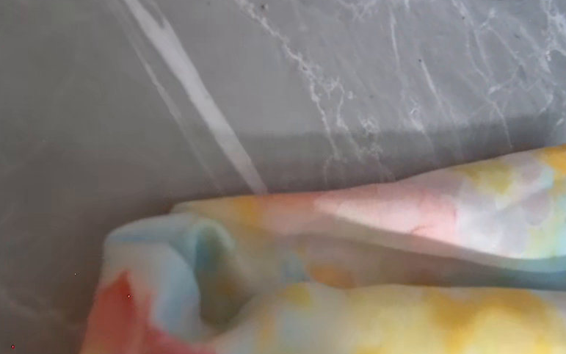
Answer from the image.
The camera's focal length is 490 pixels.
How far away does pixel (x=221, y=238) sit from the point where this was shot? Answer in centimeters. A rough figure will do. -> Seen from the camera, pixel (x=221, y=238) lies at a depth of 11 cm.
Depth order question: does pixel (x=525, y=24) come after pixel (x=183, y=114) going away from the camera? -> Yes
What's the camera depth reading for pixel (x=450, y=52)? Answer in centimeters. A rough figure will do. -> From the lens, pixel (x=450, y=52) is about 15 cm away.
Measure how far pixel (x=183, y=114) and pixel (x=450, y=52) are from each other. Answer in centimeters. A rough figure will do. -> The actual distance between pixel (x=183, y=114) and pixel (x=450, y=52) is close to 9 cm.
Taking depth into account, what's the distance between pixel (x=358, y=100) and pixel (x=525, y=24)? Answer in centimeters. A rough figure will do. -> In the real scene, pixel (x=358, y=100) and pixel (x=525, y=24) are separated by 8 cm, point to point.
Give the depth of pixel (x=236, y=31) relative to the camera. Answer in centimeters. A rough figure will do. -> As far as I can tell, pixel (x=236, y=31) is 12 cm from the camera.
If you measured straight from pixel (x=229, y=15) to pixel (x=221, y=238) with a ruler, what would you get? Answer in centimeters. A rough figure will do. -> Taking depth into account, pixel (x=229, y=15) and pixel (x=221, y=238) are 5 cm apart.
